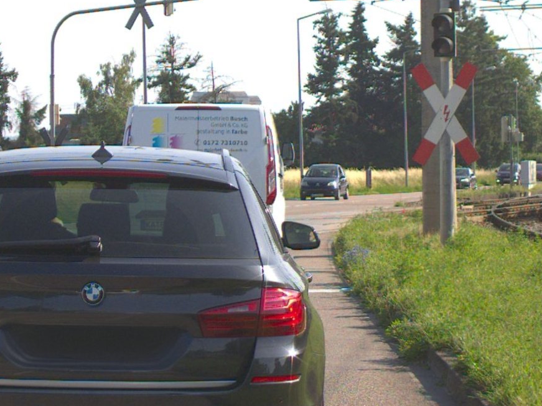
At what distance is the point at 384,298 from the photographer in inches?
764

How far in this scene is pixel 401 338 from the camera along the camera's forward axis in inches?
634

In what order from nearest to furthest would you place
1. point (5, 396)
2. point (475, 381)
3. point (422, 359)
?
1. point (5, 396)
2. point (475, 381)
3. point (422, 359)

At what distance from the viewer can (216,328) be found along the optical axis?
789 cm

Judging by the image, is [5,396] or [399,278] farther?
[399,278]

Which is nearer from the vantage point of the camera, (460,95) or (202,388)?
(202,388)

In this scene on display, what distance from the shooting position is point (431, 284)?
18.3 m

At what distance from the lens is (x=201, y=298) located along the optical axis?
786cm

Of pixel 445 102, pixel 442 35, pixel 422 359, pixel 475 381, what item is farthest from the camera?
pixel 442 35

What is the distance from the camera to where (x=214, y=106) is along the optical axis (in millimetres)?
23846

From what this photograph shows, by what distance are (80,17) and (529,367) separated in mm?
44789

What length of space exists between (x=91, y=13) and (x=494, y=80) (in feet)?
103

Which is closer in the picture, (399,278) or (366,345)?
(366,345)

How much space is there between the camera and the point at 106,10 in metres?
55.6

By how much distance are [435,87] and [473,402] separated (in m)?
13.6

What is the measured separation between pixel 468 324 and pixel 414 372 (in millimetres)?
504

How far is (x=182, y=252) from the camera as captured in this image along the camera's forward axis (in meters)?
7.93

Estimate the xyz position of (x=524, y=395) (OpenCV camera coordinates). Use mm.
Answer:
(1299, 984, 11037)

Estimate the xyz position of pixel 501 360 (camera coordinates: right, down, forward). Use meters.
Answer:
(1.33, 0.90, 12.45)

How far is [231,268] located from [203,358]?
40 cm

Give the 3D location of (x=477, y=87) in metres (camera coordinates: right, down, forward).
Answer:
(2.51, -1.39, 26.04)

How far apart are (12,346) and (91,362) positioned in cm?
31

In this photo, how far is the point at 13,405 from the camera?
7.82 m
